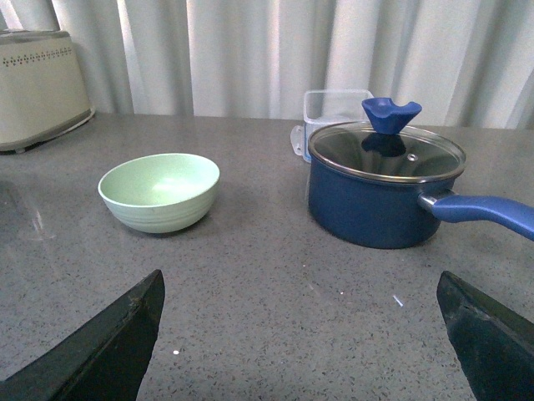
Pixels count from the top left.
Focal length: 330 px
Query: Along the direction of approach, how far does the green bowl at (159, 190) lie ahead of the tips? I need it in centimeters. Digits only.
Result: 31.2
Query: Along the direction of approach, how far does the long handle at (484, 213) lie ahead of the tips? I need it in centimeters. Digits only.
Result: 14.5
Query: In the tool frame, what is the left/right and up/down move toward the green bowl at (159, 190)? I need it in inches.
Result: 5.9 left / 5.3 down
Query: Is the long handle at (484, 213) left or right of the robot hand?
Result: right
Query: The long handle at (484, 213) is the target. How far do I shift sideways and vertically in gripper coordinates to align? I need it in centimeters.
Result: 16.2 right / 6.6 down
